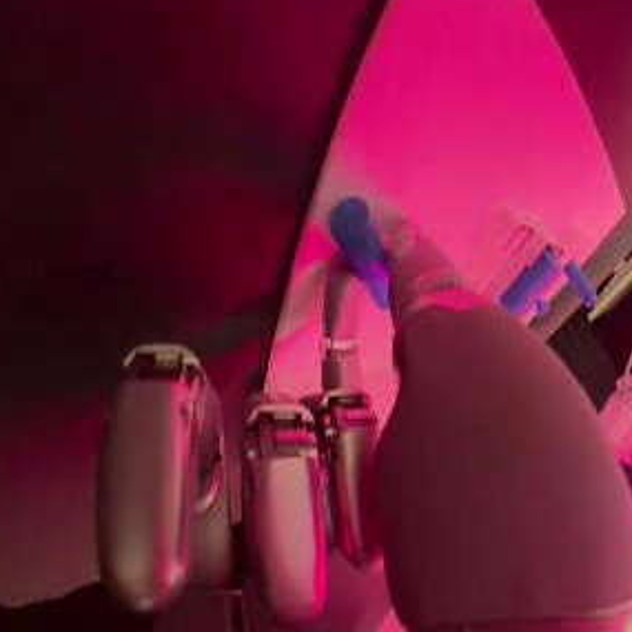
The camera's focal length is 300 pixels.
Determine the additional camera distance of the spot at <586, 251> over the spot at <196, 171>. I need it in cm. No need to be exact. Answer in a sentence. Seen from the camera, the spot at <586, 251> lies further off than the spot at <196, 171> by about 17cm.
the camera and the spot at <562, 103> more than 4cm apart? yes
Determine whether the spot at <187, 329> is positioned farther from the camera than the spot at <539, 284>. no
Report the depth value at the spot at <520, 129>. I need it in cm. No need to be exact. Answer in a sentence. Measured from the camera, the spot at <520, 129> is 11cm away.
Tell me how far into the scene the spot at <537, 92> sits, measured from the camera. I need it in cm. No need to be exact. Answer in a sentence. The range from the camera to the spot at <537, 92> is 9cm.
